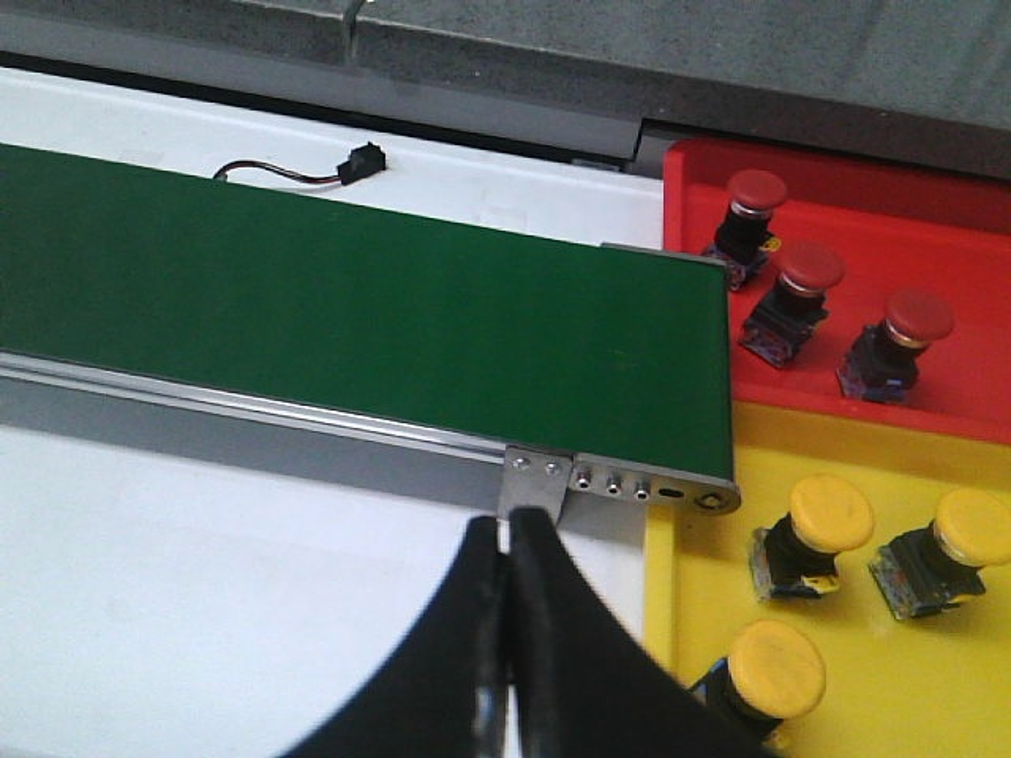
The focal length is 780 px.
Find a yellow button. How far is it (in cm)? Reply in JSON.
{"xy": [777, 667], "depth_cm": 30.7}
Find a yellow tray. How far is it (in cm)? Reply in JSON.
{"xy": [921, 686], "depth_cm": 38.2}
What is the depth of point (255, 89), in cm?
63.9
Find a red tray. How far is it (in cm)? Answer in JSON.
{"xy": [907, 228], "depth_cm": 60.3}
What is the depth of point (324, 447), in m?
0.446
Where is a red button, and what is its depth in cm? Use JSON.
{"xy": [760, 190], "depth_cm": 49.7}
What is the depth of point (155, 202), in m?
0.458
